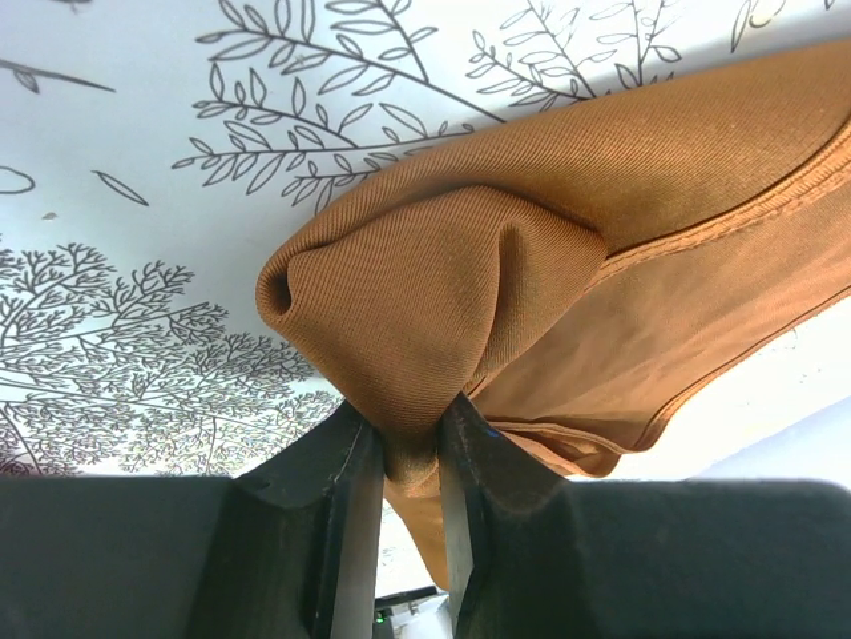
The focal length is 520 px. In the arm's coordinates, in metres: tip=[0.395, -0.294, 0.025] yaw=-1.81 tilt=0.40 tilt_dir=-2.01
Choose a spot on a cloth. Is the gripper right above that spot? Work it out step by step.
Cloth: at (575, 265)
Going straight down, the gripper lands at: (402, 370)
Gap right in the image ≈ 0.038 m
Gap up in the image ≈ 0.043 m
Image right, in the arm's axes = (cos(yaw), sin(yaw)) = (cos(-1.81), sin(-1.81)) = (-0.237, -0.972)
Image up, in the arm's axes = (-sin(yaw), cos(yaw)) = (0.972, -0.237)
Move = gap right × image right + gap up × image up = 0.038 × (-0.237, -0.972) + 0.043 × (0.972, -0.237) = (0.033, -0.047) m
New position = tip + move = (0.395, -0.294) + (0.033, -0.047) = (0.428, -0.341) m
Length of the move = √(0.033² + (-0.047)²) = 0.057 m
Lined up (within 0.02 m)? 0.057 ≥ 0.02, so no
